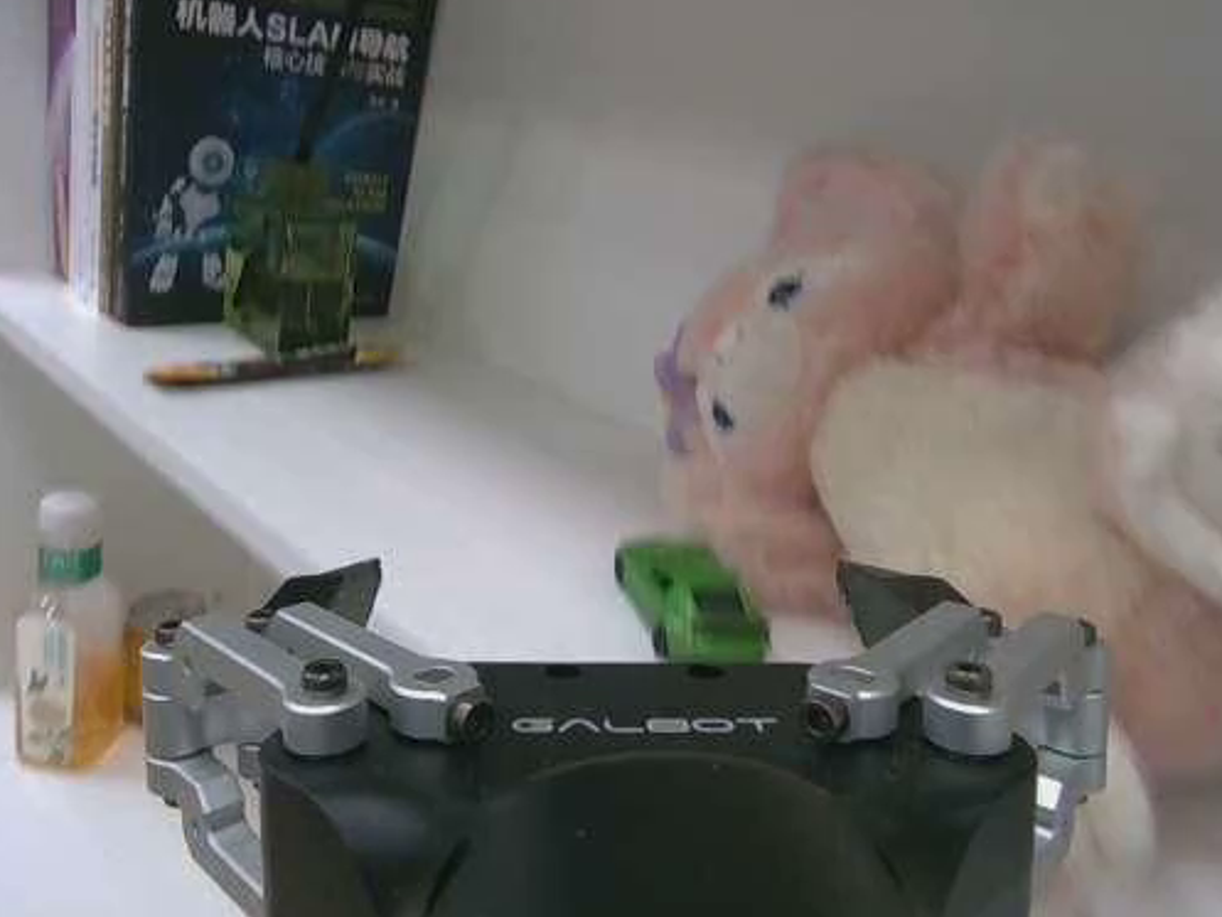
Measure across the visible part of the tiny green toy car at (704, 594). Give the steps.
Actual span ≈ 3.6 cm
Opposite edges: (648, 627), (735, 576)
Apparent span = sqrt((735 - 648)^2 + (627 - 576)^2) = 101 px
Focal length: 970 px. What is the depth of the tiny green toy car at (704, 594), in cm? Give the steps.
Distance = focal length * actual span / apparent span = 970 * 3.6 / 101 = 34.6 cm
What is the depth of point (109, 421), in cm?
48.9
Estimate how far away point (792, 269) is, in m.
0.399
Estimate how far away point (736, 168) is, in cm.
49.6
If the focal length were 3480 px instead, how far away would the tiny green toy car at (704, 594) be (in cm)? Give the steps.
Distance = focal length * actual span / apparent span = 3480 * 3.6 / 101 = 124.0 cm
